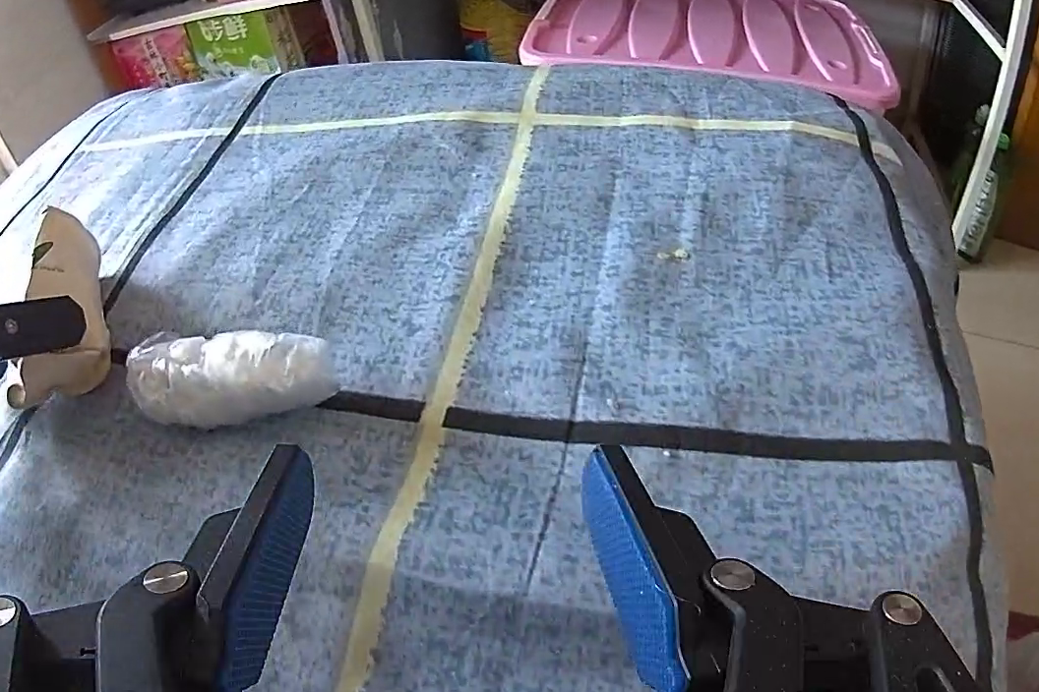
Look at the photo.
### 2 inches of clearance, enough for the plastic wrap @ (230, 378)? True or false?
true

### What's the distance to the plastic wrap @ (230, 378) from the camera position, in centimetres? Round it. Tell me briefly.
From the viewpoint of this photo, the plastic wrap @ (230, 378) is 17 centimetres away.

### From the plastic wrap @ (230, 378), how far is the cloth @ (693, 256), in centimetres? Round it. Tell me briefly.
The cloth @ (693, 256) lies at a distance from the plastic wrap @ (230, 378) of about 16 centimetres.

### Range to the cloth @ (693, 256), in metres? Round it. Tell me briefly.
The cloth @ (693, 256) sits 0.19 metres from the camera.

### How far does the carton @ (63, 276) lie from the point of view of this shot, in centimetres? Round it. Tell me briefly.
The carton @ (63, 276) lies at roughly 20 centimetres from the camera.

